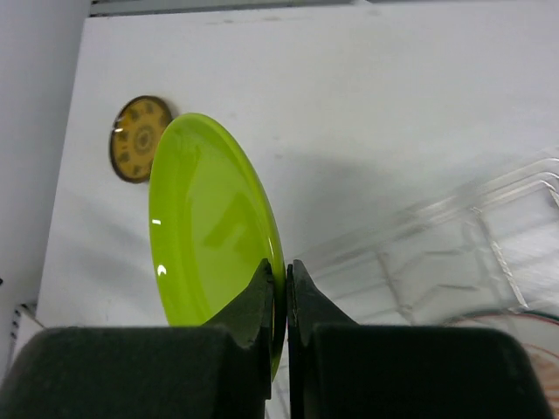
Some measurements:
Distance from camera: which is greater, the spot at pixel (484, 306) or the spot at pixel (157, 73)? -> The spot at pixel (157, 73)
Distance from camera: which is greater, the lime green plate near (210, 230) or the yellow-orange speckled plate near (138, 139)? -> The yellow-orange speckled plate
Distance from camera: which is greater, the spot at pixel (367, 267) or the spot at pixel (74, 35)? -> The spot at pixel (74, 35)
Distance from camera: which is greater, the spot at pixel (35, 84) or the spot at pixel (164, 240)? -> The spot at pixel (35, 84)
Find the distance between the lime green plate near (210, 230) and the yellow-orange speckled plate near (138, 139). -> 0.460 metres
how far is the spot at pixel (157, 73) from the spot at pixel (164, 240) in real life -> 0.476 metres
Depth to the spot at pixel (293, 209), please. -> 0.461 metres
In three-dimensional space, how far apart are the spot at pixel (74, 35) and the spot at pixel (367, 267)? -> 0.867 metres
